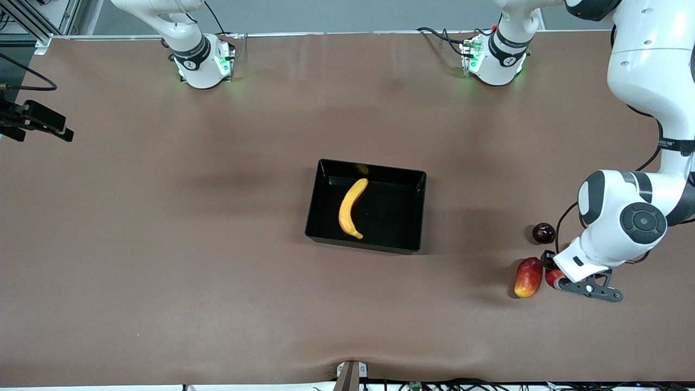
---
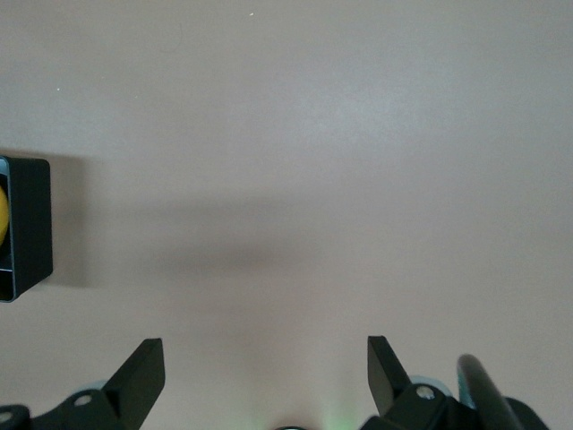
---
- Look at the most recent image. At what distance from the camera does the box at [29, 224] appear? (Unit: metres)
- ~0.575 metres
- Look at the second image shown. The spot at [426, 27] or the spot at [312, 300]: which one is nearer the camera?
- The spot at [426, 27]
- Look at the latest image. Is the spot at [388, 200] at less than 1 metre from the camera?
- Yep
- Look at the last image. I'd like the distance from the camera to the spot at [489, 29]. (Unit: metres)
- ~0.554 metres
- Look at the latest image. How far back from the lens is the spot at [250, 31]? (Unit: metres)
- ~0.571 metres
